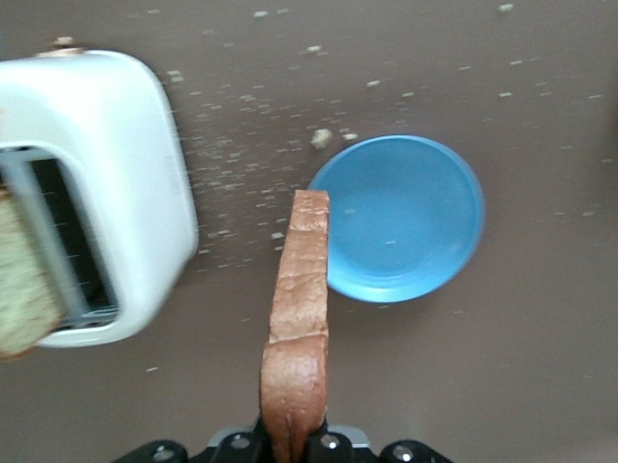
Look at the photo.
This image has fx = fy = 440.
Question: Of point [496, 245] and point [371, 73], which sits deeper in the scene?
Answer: Point [496, 245], it's more distant.

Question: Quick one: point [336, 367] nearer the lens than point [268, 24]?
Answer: no

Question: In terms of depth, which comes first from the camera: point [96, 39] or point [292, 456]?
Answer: Point [292, 456] is in front.

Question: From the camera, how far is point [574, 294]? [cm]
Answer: The camera is 54.2 cm from point [574, 294].

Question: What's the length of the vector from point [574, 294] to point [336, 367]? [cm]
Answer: Straight line: 32.4 cm.

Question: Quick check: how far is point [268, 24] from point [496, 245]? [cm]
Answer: The distance is about 35.1 cm.

